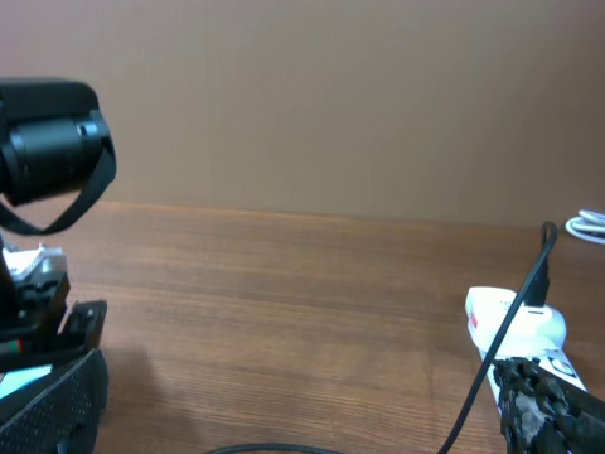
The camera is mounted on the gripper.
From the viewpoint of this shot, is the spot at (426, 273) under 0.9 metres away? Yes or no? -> yes
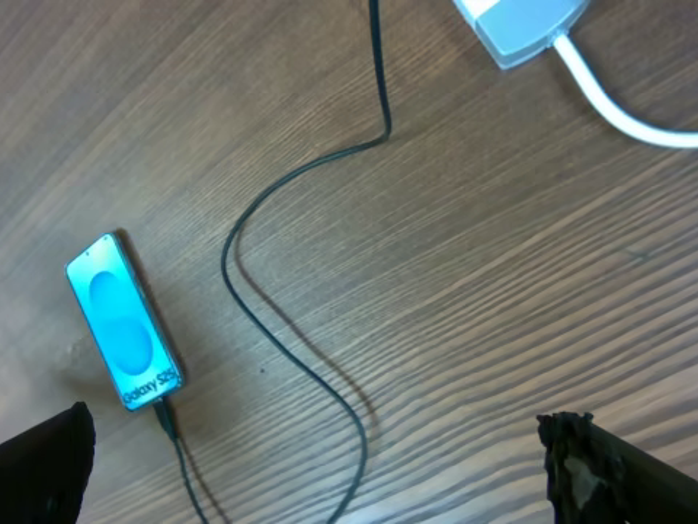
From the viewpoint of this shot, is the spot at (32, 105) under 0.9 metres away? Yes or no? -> yes
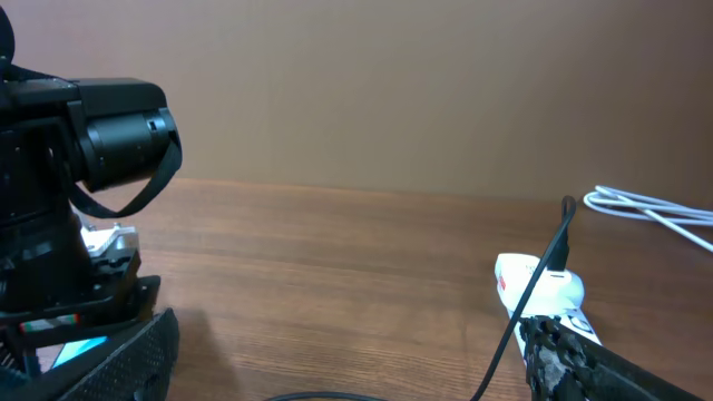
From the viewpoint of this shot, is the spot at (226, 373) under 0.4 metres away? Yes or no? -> yes
